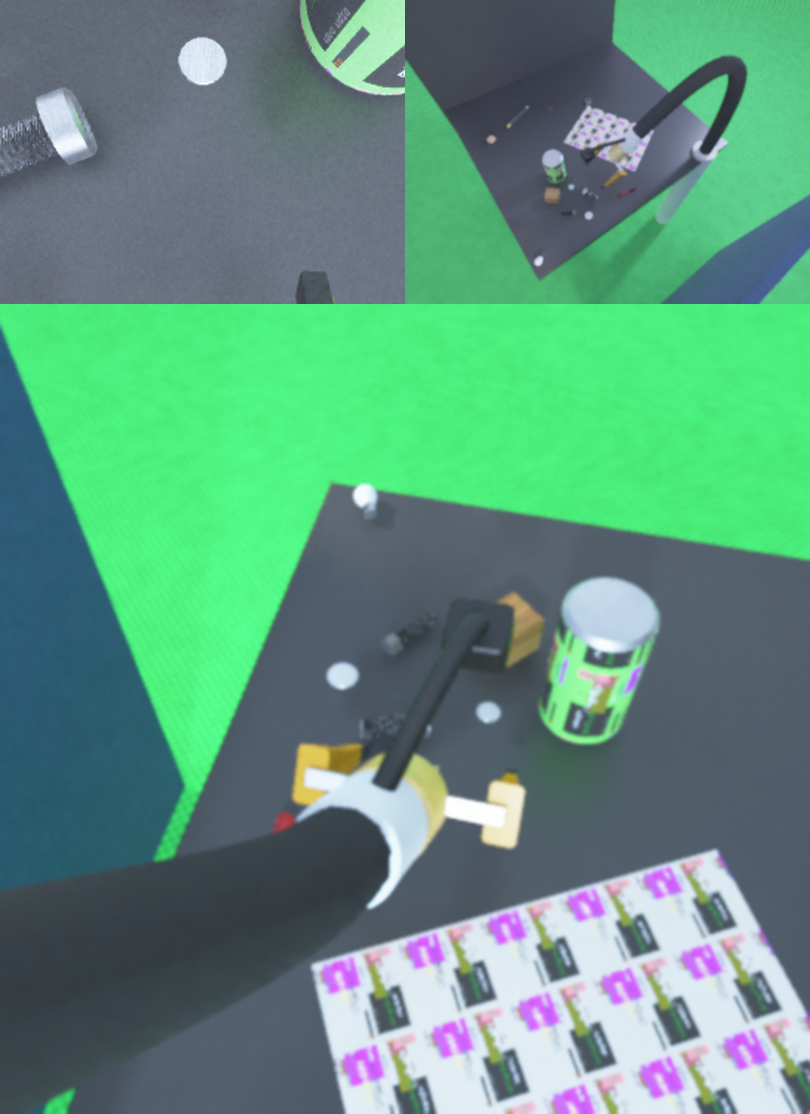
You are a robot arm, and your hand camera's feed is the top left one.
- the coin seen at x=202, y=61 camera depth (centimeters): 16
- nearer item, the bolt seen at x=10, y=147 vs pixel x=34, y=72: bolt seen at x=10, y=147
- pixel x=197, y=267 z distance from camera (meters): 0.15
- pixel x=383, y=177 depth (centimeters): 16
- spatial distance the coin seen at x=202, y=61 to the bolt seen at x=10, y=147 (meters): 0.08
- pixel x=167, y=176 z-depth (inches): 6
